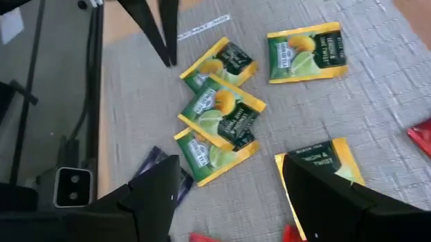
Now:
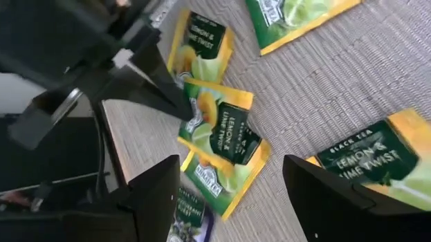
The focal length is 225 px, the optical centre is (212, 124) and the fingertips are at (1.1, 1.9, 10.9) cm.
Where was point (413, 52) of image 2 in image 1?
[352, 111]
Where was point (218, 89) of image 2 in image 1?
[239, 92]
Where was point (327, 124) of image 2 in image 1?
[297, 136]
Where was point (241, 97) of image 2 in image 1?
[257, 103]
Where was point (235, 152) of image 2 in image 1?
[239, 136]
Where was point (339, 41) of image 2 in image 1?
[317, 92]
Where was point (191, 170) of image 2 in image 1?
[185, 141]
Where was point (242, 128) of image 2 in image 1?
[250, 123]
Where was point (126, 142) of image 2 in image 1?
[115, 102]
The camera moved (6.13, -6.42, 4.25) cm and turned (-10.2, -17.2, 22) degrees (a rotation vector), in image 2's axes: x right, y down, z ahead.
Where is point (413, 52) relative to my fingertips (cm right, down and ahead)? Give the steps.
In image 1: (352, 111)
Lens distortion: small
Without the rotation = (352, 111) rotated by (10.2, 17.2, -22) degrees = (451, -26)
Disparity in y = -26 - 52 = -78 px
Pixels from centre = -26 - 124 = -150 px
Depth = (focal length * move down - pixels from centre * move ahead) / disparity = (225 * (-6.42) - (-150) * 4.25) / (-78) = (-1444.5 - (-637.5)) / (-78) = -807 / (-78) = 10.3 cm
Right of the camera = (x - centre x) * depth / focal length = (413 - 212) * 10.3 / 225 = 9.2 cm
Down from the camera = (y - centre y) * depth / focal length = (52 - 124) * 10.3 / 225 = -3.3 cm
Offset = (right, down, depth) - fingertips = (9.2, -3.3, 10.3) - (1.1, 1.9, 10.9) = (8.1, -5.2, -0.6) cm
Is that point where the fingertips would close? no
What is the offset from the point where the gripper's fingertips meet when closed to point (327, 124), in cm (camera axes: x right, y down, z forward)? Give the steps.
In image 1: (297, 136)
Lens distortion: small
Without the rotation = (297, 136) rotated by (10.2, 17.2, -22) degrees = (378, 40)
Disparity in y = 40 - 124 = -84 px
Pixels from centre = 40 - 124 = -84 px
Depth = (focal length * move down - pixels from centre * move ahead) / disparity = (225 * (-6.42) - (-84) * 4.25) / (-84) = (-1444.5 - (-357)) / (-84) = -1087.5 / (-84) = 12.9 cm
Right of the camera = (x - centre x) * depth / focal length = (327 - 212) * 12.9 / 225 = 6.6 cm
Down from the camera = (y - centre y) * depth / focal length = (124 - 124) * 12.9 / 225 = 0.0 cm
Offset = (right, down, depth) - fingertips = (6.6, 0.0, 12.9) - (1.1, 1.9, 10.9) = (5.5, -1.9, 2.0) cm
Is that point where the fingertips would close? no
